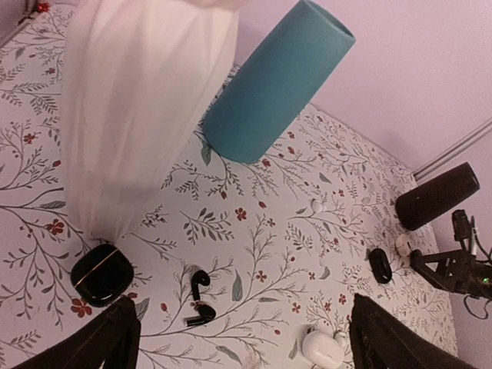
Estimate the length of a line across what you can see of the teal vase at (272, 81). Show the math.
True span ~ 8.2 cm
Opposite edges: (246, 60), (303, 107)
Span in pixels = sqrt((303 - 246)**2 + (107 - 60)**2) = 74 px
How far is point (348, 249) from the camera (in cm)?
39.7
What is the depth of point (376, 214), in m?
0.504
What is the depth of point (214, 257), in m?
0.271
